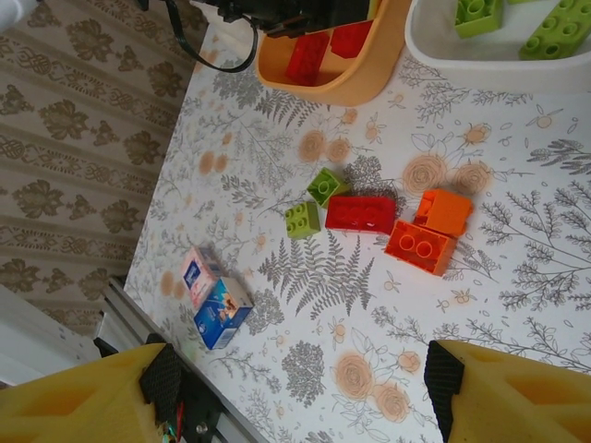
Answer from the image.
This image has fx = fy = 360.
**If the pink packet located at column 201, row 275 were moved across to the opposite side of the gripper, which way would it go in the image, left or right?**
right

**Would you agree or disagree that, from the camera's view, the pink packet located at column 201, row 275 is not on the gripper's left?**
disagree

